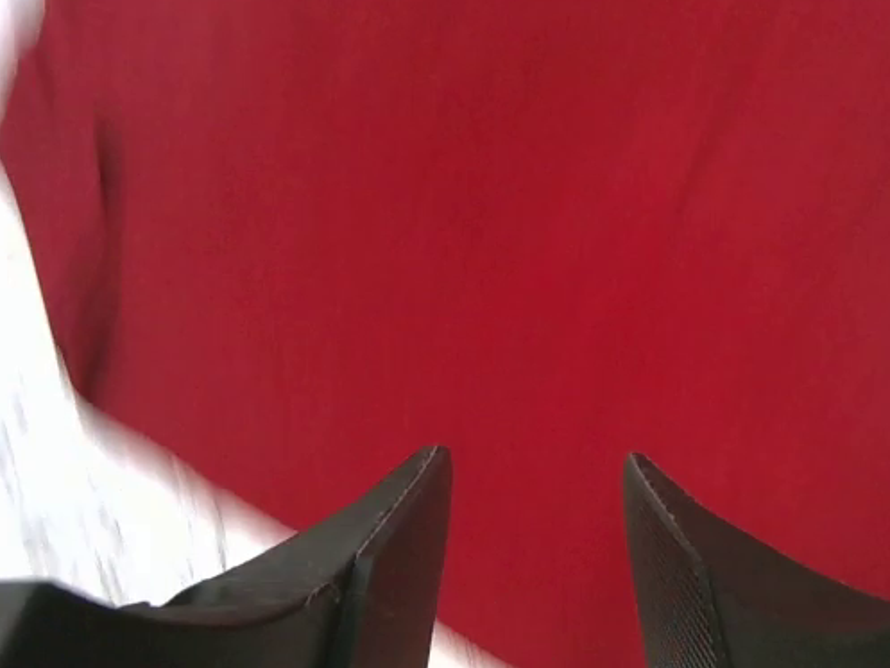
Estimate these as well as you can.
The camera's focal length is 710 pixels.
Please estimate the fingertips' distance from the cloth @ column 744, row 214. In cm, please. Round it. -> 14
